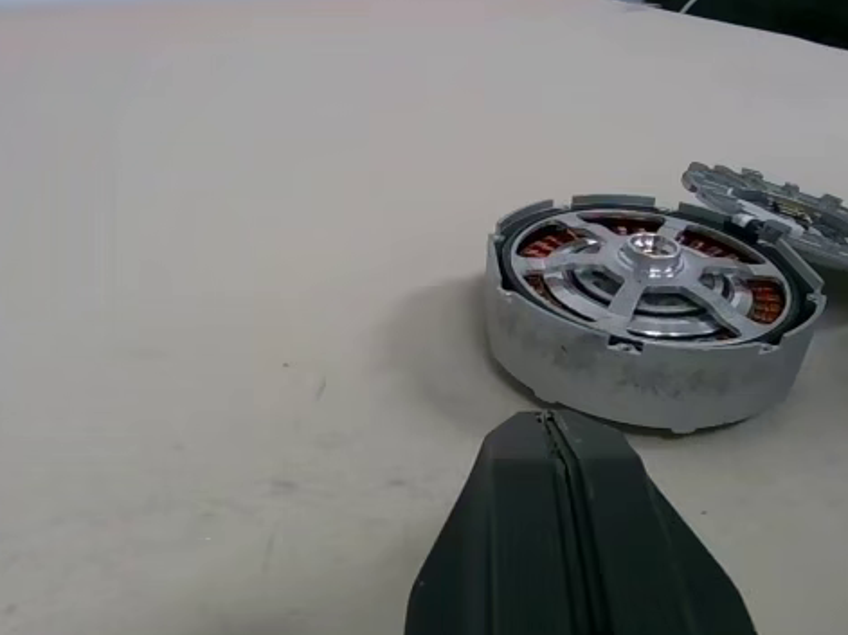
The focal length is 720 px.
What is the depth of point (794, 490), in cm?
16.2
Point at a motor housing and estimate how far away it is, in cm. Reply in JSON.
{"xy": [629, 364], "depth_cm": 16.4}
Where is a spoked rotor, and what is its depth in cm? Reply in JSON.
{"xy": [650, 279], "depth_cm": 18.8}
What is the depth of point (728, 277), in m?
0.200
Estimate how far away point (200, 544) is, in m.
0.139
